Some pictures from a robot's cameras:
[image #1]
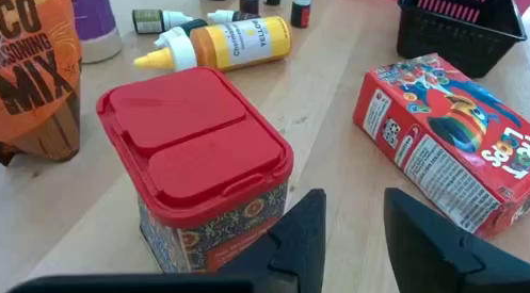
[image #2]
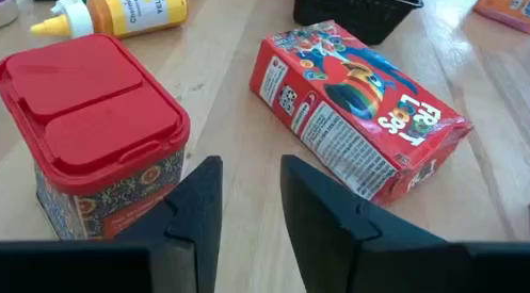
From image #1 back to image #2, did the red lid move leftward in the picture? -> yes
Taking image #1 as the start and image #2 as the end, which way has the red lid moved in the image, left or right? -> left
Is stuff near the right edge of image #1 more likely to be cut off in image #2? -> no
